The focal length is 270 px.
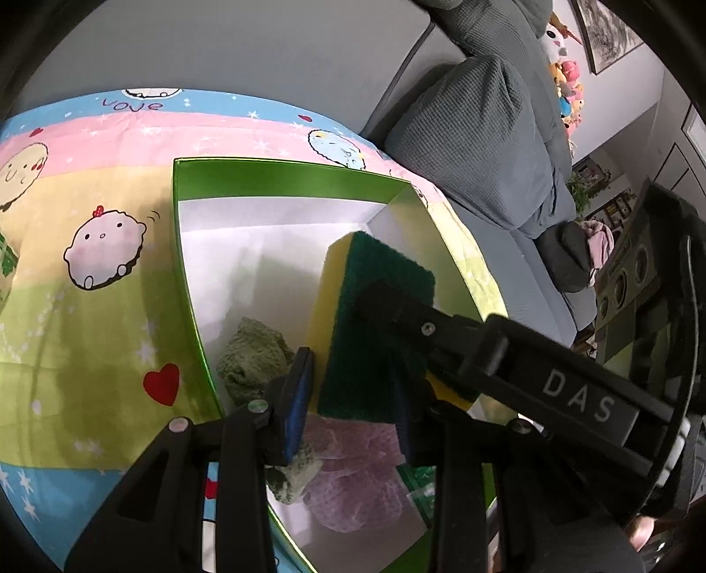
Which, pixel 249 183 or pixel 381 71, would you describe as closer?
pixel 249 183

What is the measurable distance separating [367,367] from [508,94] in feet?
1.736

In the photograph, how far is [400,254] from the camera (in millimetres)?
144

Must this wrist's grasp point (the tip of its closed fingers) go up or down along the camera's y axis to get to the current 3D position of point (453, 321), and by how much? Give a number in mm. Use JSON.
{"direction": "up", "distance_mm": 23}

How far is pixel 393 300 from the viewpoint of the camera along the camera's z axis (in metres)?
0.112

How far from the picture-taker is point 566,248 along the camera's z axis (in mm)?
1069

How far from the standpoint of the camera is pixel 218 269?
6.68 inches

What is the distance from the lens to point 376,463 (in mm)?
136

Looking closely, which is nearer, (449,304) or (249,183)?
(249,183)

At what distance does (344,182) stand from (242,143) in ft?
0.523

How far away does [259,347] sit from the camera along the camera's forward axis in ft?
0.411

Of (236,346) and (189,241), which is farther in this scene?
(189,241)

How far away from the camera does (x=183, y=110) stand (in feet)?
0.778

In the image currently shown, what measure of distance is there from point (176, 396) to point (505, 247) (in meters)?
0.796

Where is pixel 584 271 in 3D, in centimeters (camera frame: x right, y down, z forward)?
(119.5, -8.7, 103.2)

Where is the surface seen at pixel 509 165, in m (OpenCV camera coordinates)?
(0.332, -0.263, 0.468)

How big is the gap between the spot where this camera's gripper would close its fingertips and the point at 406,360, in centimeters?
2.5

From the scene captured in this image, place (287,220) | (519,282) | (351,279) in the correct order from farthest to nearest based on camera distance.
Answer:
1. (519,282)
2. (287,220)
3. (351,279)

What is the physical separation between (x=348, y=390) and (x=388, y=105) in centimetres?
56.8

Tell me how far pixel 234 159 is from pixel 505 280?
23.15 inches

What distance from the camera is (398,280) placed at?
140mm

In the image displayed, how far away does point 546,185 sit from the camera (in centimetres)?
74.2

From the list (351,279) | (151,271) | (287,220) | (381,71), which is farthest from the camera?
(381,71)

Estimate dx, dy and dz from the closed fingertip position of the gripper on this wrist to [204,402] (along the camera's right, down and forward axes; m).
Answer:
(-0.088, 0.033, 0.001)

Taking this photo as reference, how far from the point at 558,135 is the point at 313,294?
1163 millimetres

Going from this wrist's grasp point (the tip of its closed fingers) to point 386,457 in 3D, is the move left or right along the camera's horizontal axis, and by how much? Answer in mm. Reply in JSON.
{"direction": "right", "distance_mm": 20}

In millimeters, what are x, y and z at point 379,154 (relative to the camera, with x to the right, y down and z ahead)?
(45, -245, 453)
